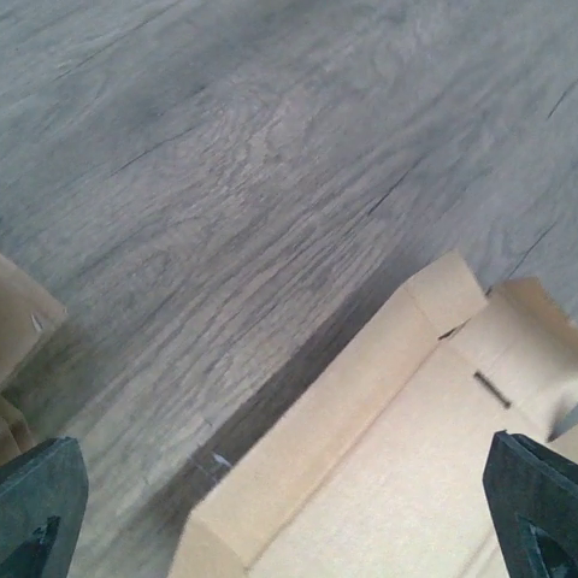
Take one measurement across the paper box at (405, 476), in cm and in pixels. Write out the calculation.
Real span ≈ 14.4 cm
Edges: (310, 388), (493, 557)
Span in pixels = √((493 - 310)² + (557 - 388)²) = 249 px
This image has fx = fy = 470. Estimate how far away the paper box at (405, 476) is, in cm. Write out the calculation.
Distance = focal length · real span / span in pixels = 470 · 14.4 / 249 = 27.2 cm
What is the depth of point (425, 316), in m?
0.305
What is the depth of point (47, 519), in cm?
8.1
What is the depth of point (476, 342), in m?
0.310
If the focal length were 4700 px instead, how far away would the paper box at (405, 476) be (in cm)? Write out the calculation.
Distance = focal length · real span / span in pixels = 4700 · 14.4 / 249 = 271.8 cm
